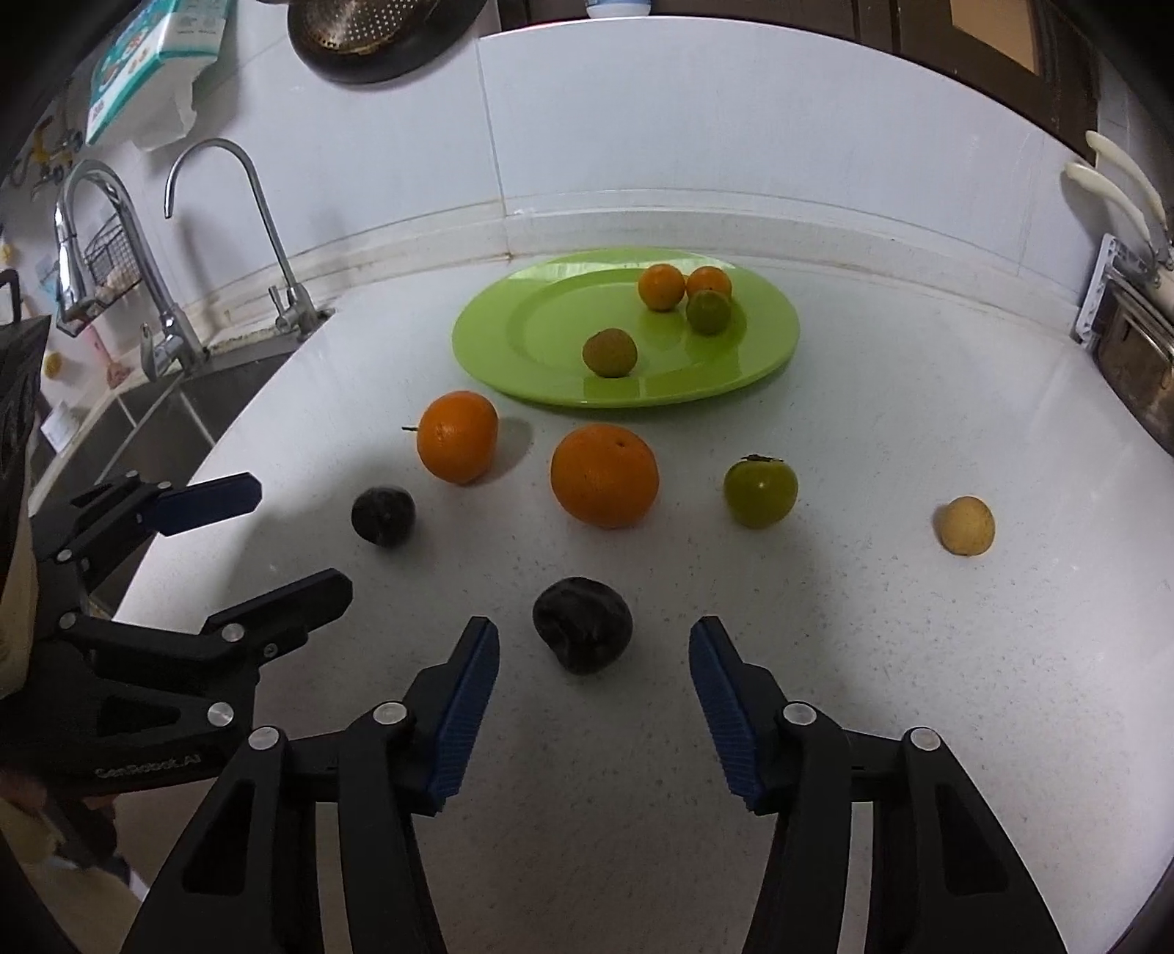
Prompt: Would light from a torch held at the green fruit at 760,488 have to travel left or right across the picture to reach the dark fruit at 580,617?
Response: Left.

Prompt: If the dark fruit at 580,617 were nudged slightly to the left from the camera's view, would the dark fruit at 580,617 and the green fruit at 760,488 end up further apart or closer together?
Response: Further apart.

